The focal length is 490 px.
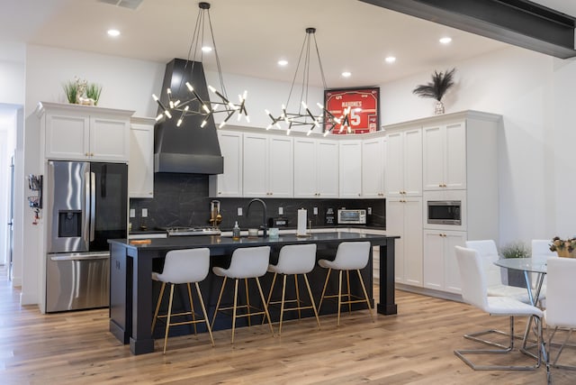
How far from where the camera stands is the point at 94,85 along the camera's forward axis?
261 inches

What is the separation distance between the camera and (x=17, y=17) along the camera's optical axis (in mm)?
5398

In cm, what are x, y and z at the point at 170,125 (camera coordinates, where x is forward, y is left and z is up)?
(670, 159, 90)

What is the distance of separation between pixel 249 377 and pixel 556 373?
2.33m

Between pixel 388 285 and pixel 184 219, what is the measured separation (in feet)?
10.5

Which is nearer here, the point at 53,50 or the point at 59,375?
the point at 59,375

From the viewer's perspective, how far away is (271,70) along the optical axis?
7586 millimetres

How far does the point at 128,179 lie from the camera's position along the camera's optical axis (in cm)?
627

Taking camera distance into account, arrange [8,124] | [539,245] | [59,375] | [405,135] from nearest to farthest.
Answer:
[59,375] < [539,245] < [405,135] < [8,124]

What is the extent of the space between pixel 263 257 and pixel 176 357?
1174mm

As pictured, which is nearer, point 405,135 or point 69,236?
point 69,236

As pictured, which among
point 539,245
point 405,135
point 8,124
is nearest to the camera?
point 539,245

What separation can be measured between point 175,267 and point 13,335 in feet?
6.41

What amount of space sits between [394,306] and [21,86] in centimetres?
628

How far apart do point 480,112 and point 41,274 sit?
5.78m

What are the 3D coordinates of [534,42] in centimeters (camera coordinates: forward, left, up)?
(515, -257, 156)

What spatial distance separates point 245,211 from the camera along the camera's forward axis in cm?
791

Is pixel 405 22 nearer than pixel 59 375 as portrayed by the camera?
No

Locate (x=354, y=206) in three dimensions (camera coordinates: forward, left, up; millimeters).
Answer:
(8828, -1182, -241)

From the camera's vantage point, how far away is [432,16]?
4461 millimetres

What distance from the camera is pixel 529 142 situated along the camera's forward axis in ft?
20.5

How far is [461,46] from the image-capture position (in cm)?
637

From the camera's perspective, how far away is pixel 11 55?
6.94 meters
